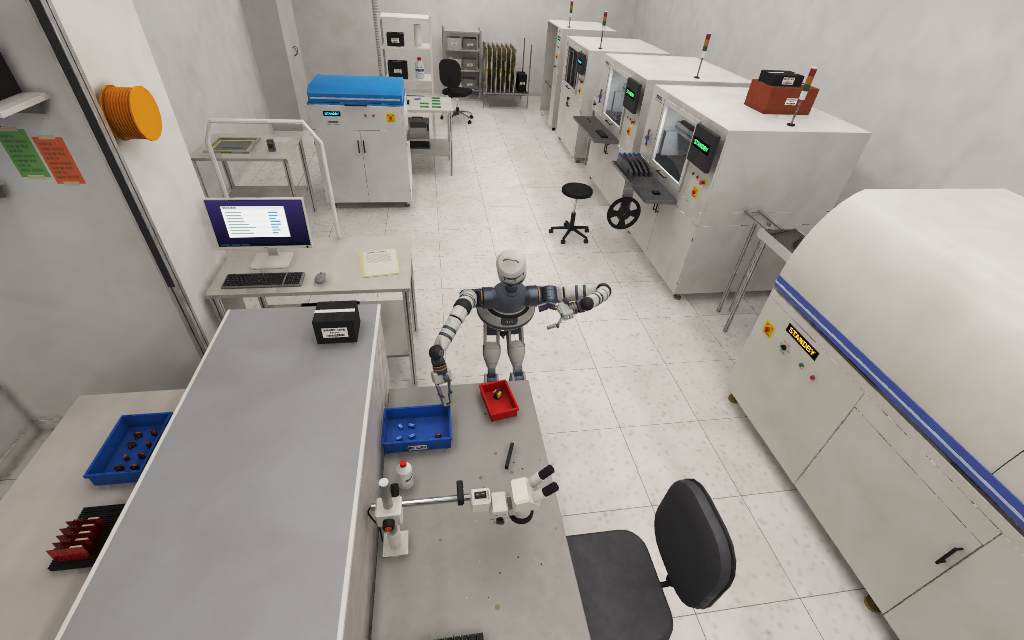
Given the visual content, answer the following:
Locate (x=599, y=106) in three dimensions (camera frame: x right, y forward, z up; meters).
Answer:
(1.114, 5.940, 2.719)

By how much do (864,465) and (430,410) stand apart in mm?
2141

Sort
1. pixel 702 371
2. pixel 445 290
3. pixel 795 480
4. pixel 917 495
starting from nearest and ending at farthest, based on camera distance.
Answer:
pixel 917 495
pixel 795 480
pixel 702 371
pixel 445 290

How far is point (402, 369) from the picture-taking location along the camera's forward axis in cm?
346.0

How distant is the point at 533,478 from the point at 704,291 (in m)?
3.291

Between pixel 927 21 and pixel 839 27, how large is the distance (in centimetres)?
97.9

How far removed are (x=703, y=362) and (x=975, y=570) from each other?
201.7cm

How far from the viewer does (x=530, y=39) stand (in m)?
9.430

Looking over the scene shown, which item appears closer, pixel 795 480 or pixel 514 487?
pixel 514 487

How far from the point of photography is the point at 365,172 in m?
5.579

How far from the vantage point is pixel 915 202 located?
2.406 meters

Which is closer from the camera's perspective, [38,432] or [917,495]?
[917,495]

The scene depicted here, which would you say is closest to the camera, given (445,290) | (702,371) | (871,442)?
(871,442)

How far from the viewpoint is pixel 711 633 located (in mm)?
2222

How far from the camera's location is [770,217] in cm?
372.9

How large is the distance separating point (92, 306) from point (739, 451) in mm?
3839

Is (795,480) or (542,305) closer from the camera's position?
(542,305)

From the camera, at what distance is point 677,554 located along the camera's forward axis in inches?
68.69

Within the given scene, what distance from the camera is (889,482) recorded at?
217.3 cm

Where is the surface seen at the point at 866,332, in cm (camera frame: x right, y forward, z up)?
(171.8, 226.1, -6.1)

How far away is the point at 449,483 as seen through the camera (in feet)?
6.356

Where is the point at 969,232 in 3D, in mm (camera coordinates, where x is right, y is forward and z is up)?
(2116, 2158, 405)

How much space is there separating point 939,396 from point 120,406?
357.2 cm
